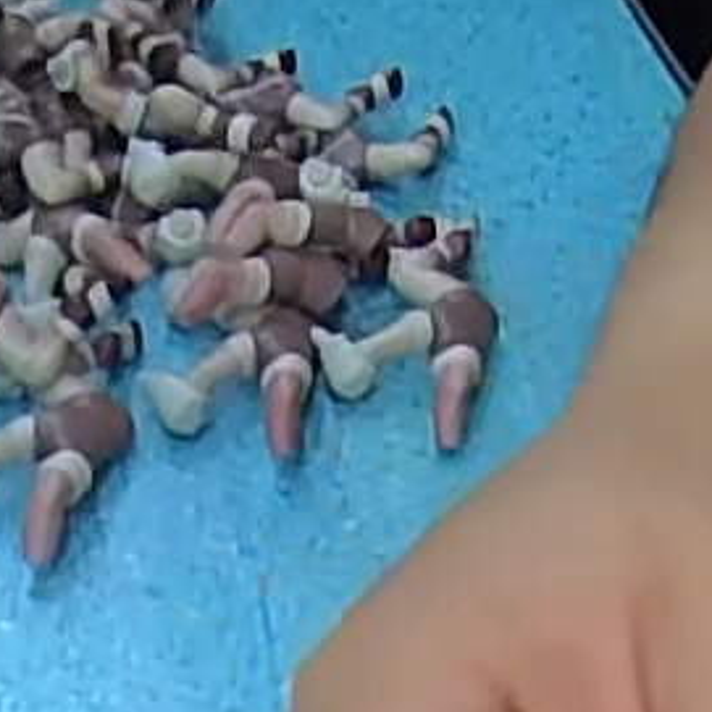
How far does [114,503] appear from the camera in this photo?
0.945 feet

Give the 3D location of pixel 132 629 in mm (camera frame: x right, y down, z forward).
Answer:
(-39, 48, 271)

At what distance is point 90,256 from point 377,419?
0.217 feet

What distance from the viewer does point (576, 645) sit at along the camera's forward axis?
150mm

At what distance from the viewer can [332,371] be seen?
303 millimetres

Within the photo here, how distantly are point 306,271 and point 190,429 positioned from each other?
40mm

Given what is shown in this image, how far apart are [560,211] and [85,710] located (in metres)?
0.16

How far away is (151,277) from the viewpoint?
0.31 metres

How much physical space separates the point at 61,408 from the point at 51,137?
68 millimetres

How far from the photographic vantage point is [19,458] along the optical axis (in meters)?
0.28

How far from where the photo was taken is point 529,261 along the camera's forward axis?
33.7cm

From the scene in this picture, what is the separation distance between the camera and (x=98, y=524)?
0.937 feet

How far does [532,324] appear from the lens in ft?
1.07

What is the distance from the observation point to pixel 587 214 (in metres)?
0.35

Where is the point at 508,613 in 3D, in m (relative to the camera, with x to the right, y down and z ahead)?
(0.015, 0.025, 0.151)

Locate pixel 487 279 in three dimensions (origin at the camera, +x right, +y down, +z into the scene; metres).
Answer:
(0.028, -0.016, 0.332)
